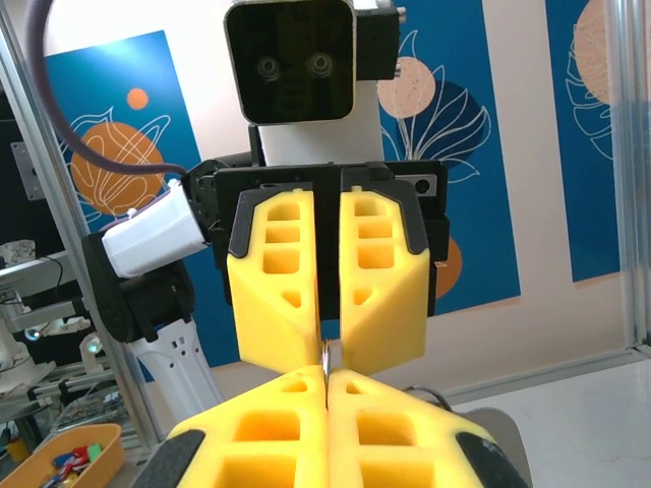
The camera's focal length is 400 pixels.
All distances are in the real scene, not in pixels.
<question>Please compute the straight-line distance between the spot at (x=16, y=379) and the spot at (x=431, y=163). Round it.</question>
<answer>Roughly 140 cm.</answer>
<question>Which one's further back, the spot at (x=121, y=99) or the spot at (x=16, y=379)?</question>
<answer>The spot at (x=16, y=379) is the farther one.</answer>
<question>The spot at (x=431, y=163) and the spot at (x=490, y=167): which of them is farther from the lens?</question>
<answer>The spot at (x=490, y=167) is the farther one.</answer>
<question>Which has the lower depth value, the spot at (x=105, y=242) or the spot at (x=445, y=316)?</question>
<answer>The spot at (x=105, y=242) is nearer the lens.</answer>
<question>How far off is the spot at (x=457, y=314) from whoever took this picture? Round it.</question>
<answer>Maybe 80 cm.</answer>
<question>what is distance between the spot at (x=105, y=242) and the spot at (x=490, y=167)
Round it.</question>
<answer>Just about 64 cm.</answer>
<question>Estimate, in the real 3D scene, the distance from the spot at (x=121, y=99) to the spot at (x=445, y=316). Round it.</question>
<answer>About 72 cm apart.</answer>
